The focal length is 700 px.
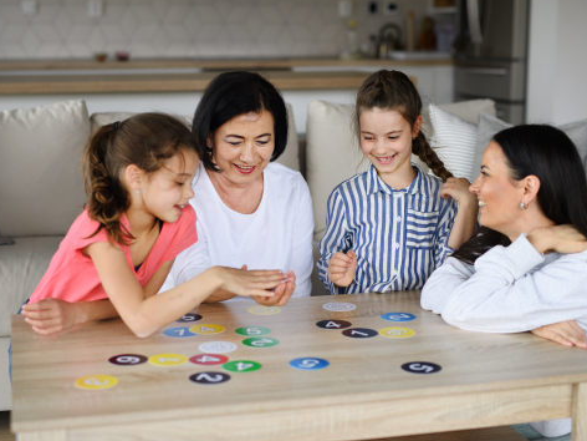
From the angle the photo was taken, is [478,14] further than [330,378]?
Yes

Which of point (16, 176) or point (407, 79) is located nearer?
point (407, 79)

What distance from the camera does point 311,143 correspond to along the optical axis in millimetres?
2944

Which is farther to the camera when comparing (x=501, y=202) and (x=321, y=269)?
(x=321, y=269)

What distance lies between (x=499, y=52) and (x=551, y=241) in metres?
3.91

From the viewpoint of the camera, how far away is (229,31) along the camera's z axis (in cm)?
597

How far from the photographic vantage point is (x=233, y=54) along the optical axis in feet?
19.6

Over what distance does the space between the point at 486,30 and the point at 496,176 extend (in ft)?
13.0

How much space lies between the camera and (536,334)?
128 cm

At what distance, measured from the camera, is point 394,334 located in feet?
4.21

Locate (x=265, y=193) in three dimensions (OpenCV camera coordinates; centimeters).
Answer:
(-8, -8, 197)

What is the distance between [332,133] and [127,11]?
3.50m

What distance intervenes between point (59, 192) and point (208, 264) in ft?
3.83

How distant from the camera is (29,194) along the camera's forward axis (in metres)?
2.70

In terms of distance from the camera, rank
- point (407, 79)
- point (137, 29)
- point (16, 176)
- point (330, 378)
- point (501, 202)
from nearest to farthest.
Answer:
point (330, 378) < point (501, 202) < point (407, 79) < point (16, 176) < point (137, 29)

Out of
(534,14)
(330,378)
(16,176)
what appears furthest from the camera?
(534,14)

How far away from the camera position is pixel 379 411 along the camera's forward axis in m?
1.03

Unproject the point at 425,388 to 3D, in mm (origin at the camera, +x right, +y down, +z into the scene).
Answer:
(196, 248, 1039)

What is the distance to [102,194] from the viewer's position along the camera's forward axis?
1.35 metres

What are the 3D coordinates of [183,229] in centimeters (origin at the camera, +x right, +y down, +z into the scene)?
(-24, 2, 153)

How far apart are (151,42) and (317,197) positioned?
349cm

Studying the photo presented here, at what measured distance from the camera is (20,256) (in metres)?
2.33

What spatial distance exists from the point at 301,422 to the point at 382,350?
240 mm
